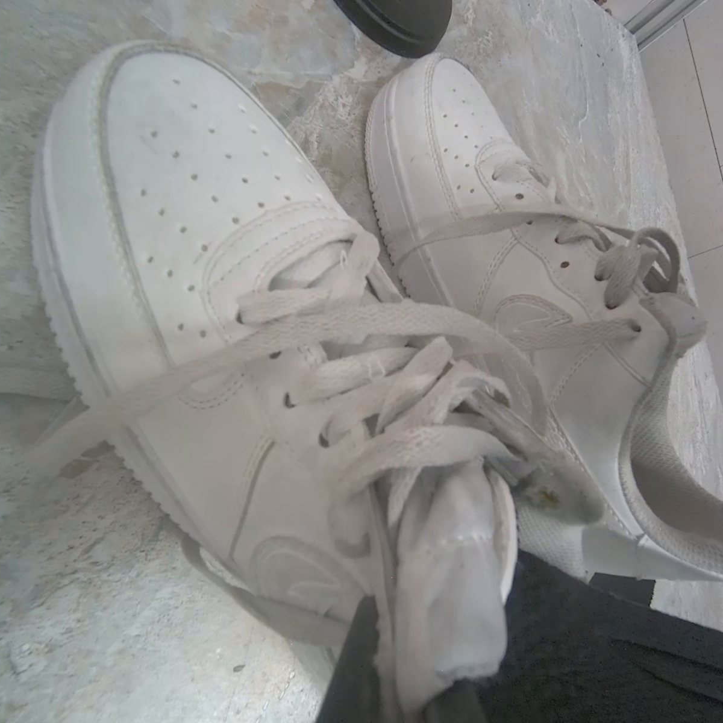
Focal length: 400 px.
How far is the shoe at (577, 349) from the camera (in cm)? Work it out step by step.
Actual size ≈ 25.7 cm
Edge pixels: (444, 57), (682, 578)
Size in pixels = sqrt((682 - 444)^2 + (578 - 57)^2) = 573 px
Depth = focal length * actual size / size in pixels = 400 * 25.7 / 573 = 17.9 cm
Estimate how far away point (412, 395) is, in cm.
10.5
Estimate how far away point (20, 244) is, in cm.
13.3
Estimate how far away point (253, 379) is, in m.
0.118
